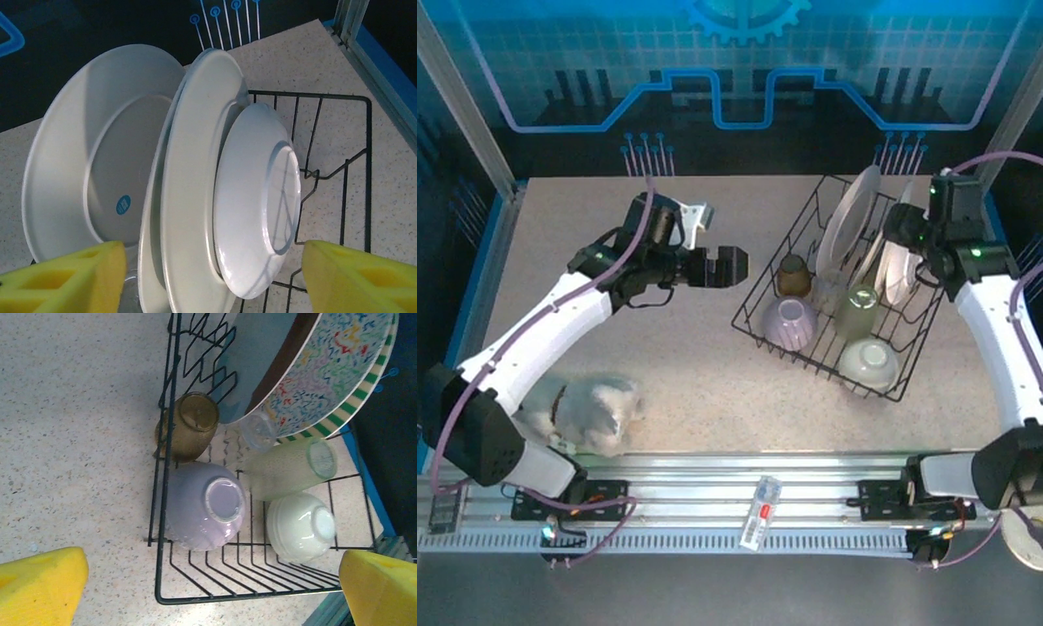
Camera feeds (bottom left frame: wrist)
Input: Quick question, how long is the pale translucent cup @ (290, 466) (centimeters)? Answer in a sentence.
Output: The maximum extent of the pale translucent cup @ (290, 466) is roughly 13.2 cm.
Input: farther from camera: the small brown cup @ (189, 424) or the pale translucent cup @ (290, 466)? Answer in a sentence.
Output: Between the small brown cup @ (189, 424) and the pale translucent cup @ (290, 466), the greater distance from the camera belongs to the pale translucent cup.
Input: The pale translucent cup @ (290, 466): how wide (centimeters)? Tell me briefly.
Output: For the pale translucent cup @ (290, 466), the width is 7.1 cm.
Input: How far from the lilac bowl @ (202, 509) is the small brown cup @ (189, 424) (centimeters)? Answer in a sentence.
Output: Between the small brown cup @ (189, 424) and the lilac bowl @ (202, 509), the distance is 9.5 cm.
